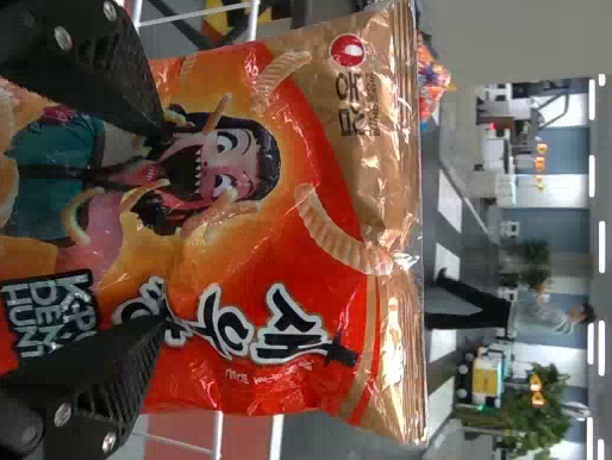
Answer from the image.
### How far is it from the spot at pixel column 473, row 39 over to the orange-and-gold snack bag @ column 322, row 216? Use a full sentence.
Measured point to point, the spot at pixel column 473, row 39 and the orange-and-gold snack bag @ column 322, row 216 are 1718 mm apart.

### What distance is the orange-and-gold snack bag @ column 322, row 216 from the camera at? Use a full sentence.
From the viewpoint of this photo, the orange-and-gold snack bag @ column 322, row 216 is 160 mm away.

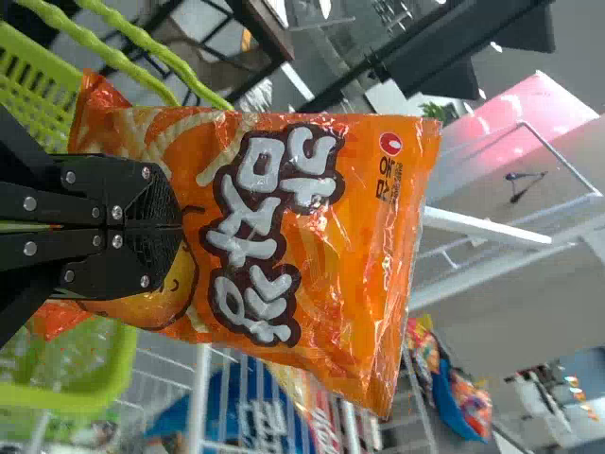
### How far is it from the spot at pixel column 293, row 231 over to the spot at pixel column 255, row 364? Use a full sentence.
Measured point to point, the spot at pixel column 293, row 231 and the spot at pixel column 255, row 364 are 347 mm apart.

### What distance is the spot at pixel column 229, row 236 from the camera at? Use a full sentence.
From the viewpoint of this photo, the spot at pixel column 229, row 236 is 164 mm away.

